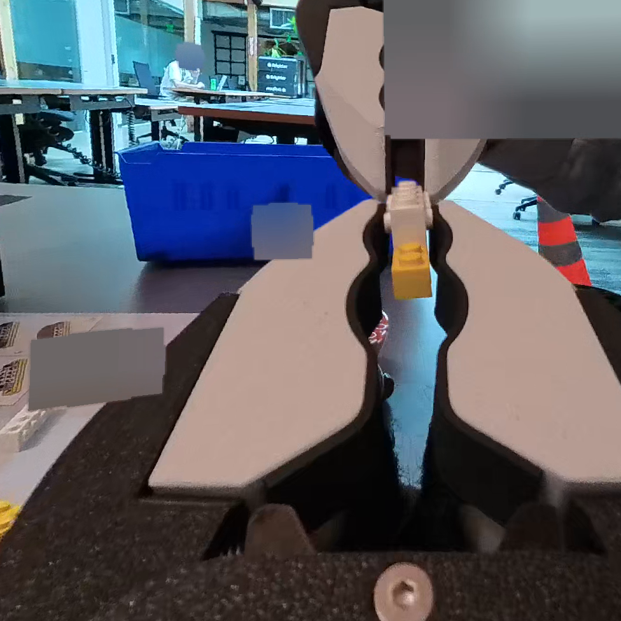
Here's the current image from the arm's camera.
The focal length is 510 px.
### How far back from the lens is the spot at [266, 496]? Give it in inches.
Approximately 3 in

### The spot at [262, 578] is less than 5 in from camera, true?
Yep

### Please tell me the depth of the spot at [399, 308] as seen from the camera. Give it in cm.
Approximately 43 cm

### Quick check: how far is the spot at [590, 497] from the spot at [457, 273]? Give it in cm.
Approximately 5 cm

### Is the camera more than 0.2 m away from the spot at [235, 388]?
Nope

